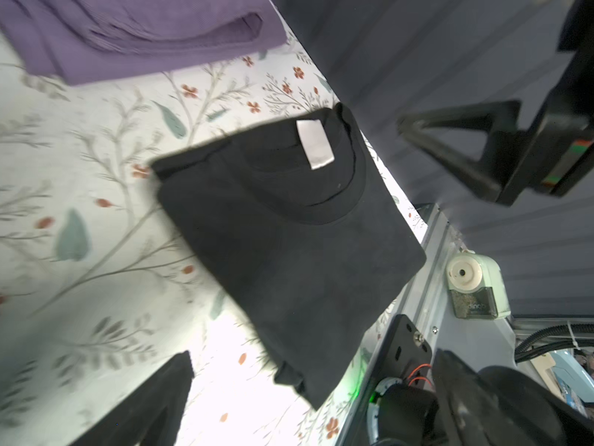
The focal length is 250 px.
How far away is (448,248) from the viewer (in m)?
0.406

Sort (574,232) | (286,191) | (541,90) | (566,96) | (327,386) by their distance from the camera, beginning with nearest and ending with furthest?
(566,96) → (327,386) → (286,191) → (541,90) → (574,232)

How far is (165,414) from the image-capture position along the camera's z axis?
82mm

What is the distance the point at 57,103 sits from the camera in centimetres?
18.6

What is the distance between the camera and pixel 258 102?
27.6 cm

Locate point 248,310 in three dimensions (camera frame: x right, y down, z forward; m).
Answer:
(-0.034, 0.058, 0.179)

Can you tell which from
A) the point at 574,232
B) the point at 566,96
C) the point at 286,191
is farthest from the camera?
the point at 574,232

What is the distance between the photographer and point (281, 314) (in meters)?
0.192

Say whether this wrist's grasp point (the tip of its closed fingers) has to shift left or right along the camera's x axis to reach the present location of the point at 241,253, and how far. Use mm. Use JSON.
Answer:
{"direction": "left", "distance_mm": 46}

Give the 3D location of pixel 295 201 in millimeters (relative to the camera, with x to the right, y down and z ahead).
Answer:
(0, -19, 236)

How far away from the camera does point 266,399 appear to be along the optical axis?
0.204m

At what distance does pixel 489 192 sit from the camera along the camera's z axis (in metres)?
0.151

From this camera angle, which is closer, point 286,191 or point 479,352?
point 286,191

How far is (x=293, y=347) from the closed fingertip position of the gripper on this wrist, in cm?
10.1

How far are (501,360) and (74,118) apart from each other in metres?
0.616

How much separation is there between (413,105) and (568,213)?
0.822 ft

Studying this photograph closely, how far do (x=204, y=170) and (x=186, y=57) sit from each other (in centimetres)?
11.0

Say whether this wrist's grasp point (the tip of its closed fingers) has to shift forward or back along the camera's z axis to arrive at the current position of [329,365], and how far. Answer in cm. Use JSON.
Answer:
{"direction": "forward", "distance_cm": 10.5}

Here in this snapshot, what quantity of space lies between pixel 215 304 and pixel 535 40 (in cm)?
40.0

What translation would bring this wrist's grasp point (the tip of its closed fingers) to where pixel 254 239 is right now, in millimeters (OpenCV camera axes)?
(-38, -38, 105)

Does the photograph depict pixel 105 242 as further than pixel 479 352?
No

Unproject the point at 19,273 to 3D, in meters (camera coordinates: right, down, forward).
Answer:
(-0.161, 0.027, 0.155)

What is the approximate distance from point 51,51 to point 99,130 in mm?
49

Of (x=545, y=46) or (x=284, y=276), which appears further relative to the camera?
(x=545, y=46)

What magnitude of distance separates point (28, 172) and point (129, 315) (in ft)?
0.345

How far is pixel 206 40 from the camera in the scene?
236 mm

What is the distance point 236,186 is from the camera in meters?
0.209
